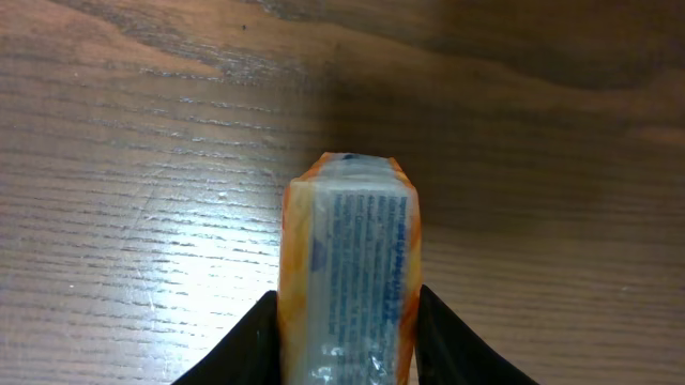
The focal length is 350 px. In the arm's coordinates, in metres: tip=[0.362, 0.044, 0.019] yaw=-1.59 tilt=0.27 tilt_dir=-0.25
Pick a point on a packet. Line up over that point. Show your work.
Packet: pixel (350, 242)
Going straight down, the gripper lands at: (338, 318)
Gap right in the picture ≈ 0.000 m
Gap up in the picture ≈ 0.028 m
Picture right, in the arm's axes = (cos(yaw), sin(yaw)) = (cos(-1.59), sin(-1.59)) = (-0.019, -1.000)
Picture up, in the arm's axes = (-sin(yaw), cos(yaw)) = (1.000, -0.019)
Move = gap right · picture right + gap up · picture up = 0.000 · (-0.019, -1.000) + 0.028 · (1.000, -0.019) = (0.028, -0.001) m
New position = tip + move = (0.362, 0.044) + (0.028, -0.001) = (0.390, 0.043) m
Length of the move = √(0.028² + (-0.001)²) = 0.028 m
Lined up before the move (within 0.02 m)? 0.028 ≥ 0.02, so no
